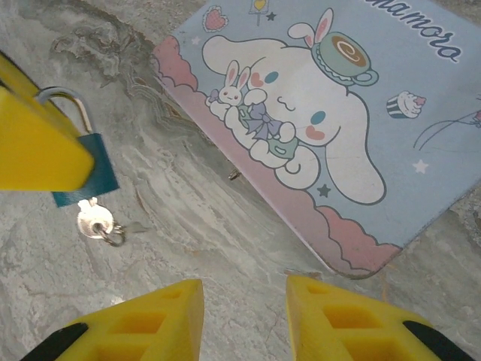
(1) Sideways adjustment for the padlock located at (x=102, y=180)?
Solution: 56 millimetres left, approximately.
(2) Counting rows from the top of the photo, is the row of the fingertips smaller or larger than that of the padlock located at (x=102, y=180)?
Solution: The row number is larger for the fingertips.
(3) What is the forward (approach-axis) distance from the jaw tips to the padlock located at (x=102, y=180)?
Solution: 37 millimetres or so.
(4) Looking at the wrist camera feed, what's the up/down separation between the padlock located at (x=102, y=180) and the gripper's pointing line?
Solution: Around 22 millimetres up, I think.
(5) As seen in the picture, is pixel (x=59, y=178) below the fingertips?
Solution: No.
